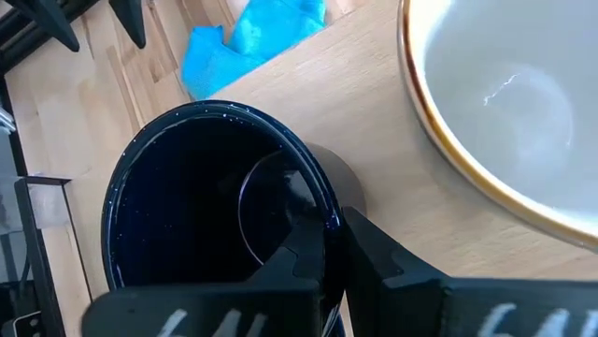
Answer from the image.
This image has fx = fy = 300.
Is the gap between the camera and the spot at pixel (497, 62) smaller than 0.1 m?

no

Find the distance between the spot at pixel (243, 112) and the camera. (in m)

0.100

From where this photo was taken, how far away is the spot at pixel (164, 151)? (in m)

0.120

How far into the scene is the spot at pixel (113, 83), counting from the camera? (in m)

0.441

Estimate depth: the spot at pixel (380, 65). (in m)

0.184

